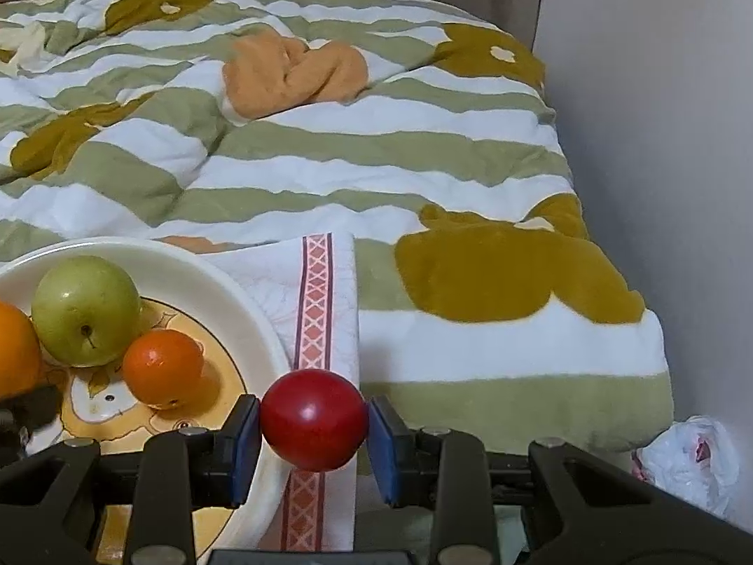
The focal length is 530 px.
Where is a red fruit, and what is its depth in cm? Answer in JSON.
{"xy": [314, 419], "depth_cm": 13.1}
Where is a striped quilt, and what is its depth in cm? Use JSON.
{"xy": [275, 148], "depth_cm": 67.6}
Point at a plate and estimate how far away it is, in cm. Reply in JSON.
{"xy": [247, 302], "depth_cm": 24.2}
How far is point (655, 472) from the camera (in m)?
0.480
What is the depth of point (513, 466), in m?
0.091
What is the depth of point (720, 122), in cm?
48.2
